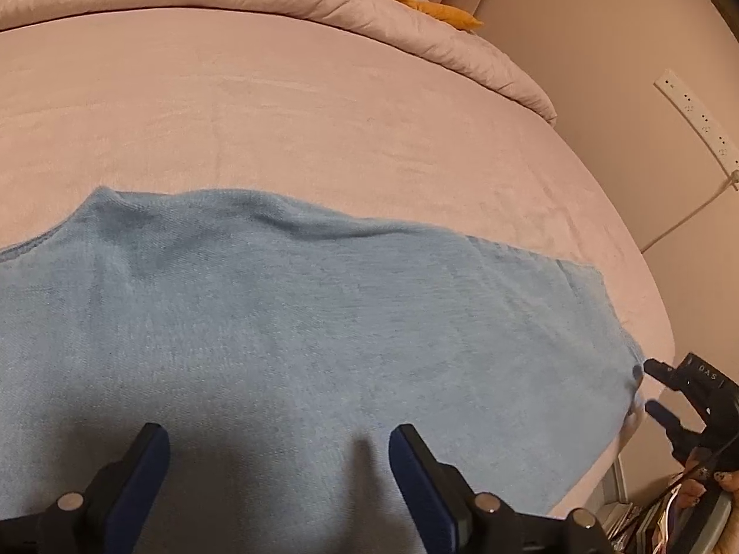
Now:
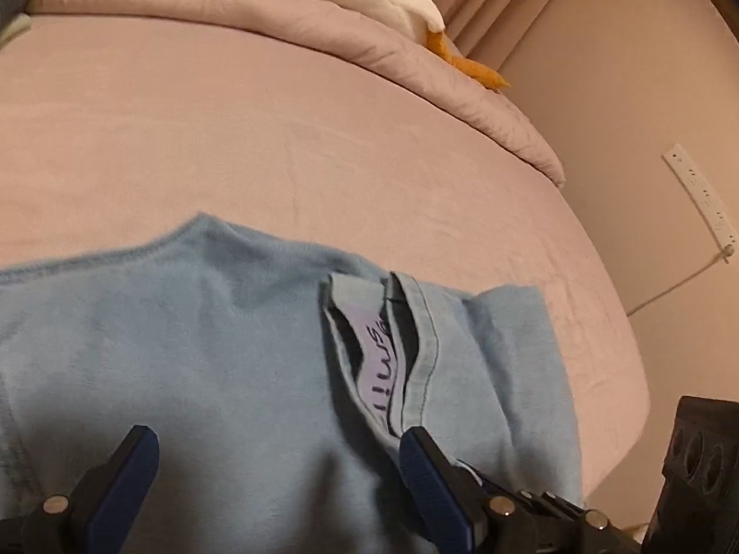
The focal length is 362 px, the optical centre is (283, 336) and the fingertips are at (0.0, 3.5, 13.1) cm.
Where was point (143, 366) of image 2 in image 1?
[28, 360]
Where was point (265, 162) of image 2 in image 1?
[186, 122]
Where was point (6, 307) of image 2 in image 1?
out of view
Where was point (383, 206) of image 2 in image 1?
[332, 146]
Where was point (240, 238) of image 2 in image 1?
[123, 202]
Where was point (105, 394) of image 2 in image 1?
out of view
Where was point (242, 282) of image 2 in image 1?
[137, 251]
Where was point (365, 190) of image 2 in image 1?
[310, 133]
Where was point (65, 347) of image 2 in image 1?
out of view
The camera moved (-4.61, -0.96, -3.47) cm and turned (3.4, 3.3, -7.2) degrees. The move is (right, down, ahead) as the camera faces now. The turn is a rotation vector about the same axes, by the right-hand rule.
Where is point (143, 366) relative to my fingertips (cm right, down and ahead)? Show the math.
Match in image 1: (28, 360)
Lens distortion: too large to triangulate
Estimated depth ≈ 14.3 cm
Right of the camera ≈ -5.8 cm
Down from the camera ≈ 1.3 cm
Offset = (right, down, depth) − fingertips = (-5.8, 1.3, 14.3) − (0.0, 3.5, 13.1) = (-5.8, -2.2, 1.2) cm
Between the fingers? no
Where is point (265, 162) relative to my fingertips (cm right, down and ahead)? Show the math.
Match in image 1: (186, 122)
Lens distortion: too large to triangulate
Estimated depth ≈ 24.8 cm
Right of the camera ≈ -1.3 cm
Down from the camera ≈ -13.0 cm
Offset = (right, down, depth) − fingertips = (-1.3, -13.0, 24.8) − (0.0, 3.5, 13.1) = (-1.3, -16.5, 11.7) cm
Between the fingers? no
